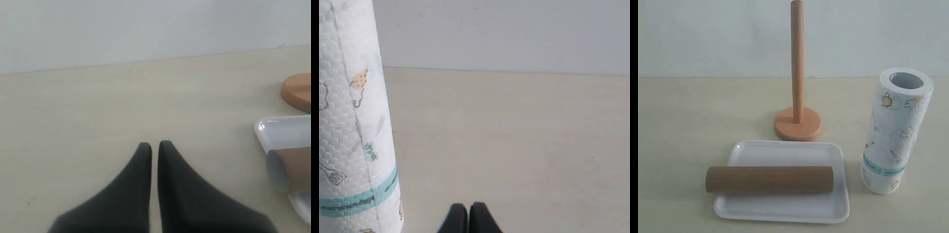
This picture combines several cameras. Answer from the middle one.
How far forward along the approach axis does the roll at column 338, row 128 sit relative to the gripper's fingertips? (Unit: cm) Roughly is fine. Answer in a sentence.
The gripper's remaining advance to be level with the roll at column 338, row 128 is 11 cm.
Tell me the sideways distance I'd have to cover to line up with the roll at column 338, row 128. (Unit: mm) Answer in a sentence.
The lateral move that lines the hand up with the roll at column 338, row 128 is 90 mm left.
